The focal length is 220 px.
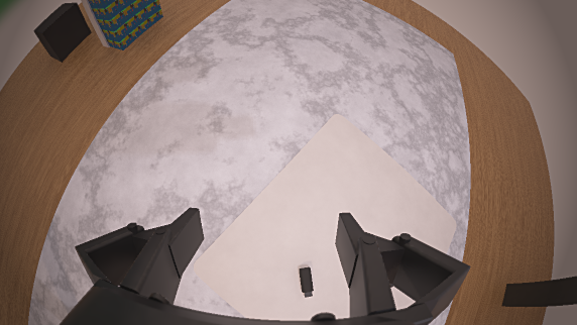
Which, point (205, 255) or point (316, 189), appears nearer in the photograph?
point (205, 255)

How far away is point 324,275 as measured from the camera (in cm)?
33.2

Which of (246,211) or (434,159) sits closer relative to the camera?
(246,211)

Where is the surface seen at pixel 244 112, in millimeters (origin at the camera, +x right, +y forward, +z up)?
(-88, 423, 100)

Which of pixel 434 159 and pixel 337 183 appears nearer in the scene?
pixel 337 183

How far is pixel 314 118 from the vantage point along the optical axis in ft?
1.45

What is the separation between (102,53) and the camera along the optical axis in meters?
1.34

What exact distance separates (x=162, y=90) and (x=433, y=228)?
0.68 metres

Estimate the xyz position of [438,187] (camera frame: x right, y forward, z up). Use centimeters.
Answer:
(35.8, 43.3, -6.1)

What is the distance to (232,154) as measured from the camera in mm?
387

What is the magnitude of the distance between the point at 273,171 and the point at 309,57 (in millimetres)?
323

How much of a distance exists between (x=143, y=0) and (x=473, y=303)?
3792mm

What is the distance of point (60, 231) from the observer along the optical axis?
260 mm

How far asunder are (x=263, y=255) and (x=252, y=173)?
0.14 meters

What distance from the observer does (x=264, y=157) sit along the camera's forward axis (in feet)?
1.29

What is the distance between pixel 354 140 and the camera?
43.6cm

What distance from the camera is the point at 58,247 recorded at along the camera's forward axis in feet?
0.81
